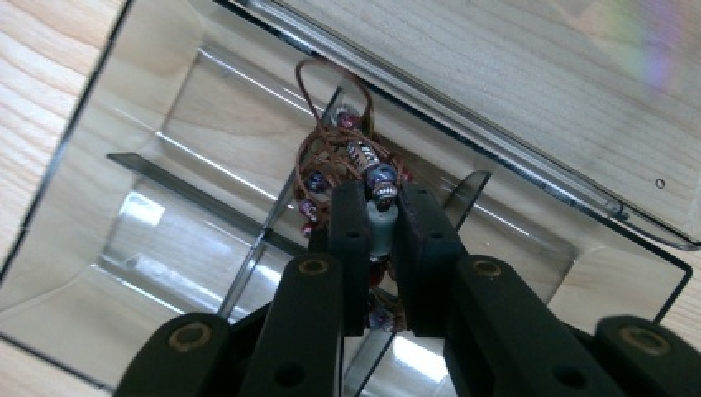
At what distance from the camera does pixel (604, 154) appear? Answer: About 14.8 cm from the camera.
At what distance from the camera does pixel (354, 86) appear? Answer: About 14.3 cm from the camera.
At what distance from the camera does pixel (386, 91) appear? Answer: About 14.2 cm from the camera.
At what distance from the camera does pixel (577, 240) appear? Answer: About 15.1 cm from the camera.
At what distance from the camera does pixel (594, 52) appear? Answer: About 14.3 cm from the camera.
At what distance from the camera does pixel (52, 234) appear? Answer: About 12.3 cm from the camera.
